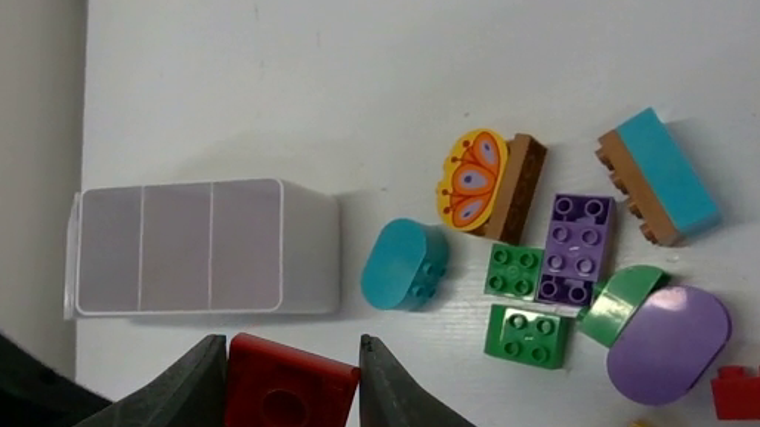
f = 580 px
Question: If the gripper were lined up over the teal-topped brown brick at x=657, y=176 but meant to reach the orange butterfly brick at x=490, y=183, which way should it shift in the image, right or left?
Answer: left

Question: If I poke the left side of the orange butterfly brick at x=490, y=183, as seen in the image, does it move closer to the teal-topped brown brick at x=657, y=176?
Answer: yes

